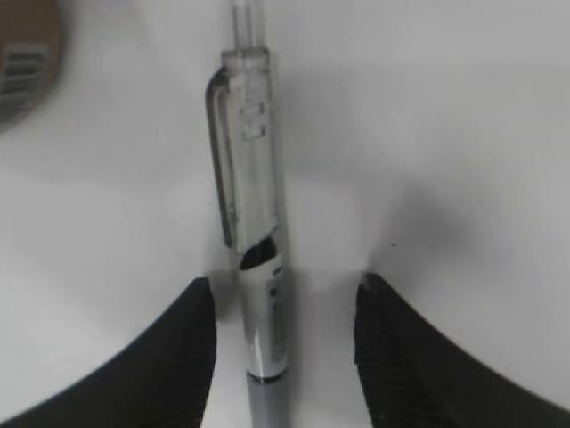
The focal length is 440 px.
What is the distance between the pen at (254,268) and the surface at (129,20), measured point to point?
66 mm.
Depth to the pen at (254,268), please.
109 mm.
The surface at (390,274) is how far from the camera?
117 mm.
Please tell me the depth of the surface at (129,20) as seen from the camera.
103 mm.
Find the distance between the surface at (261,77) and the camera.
97 mm.
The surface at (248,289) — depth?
111 mm.
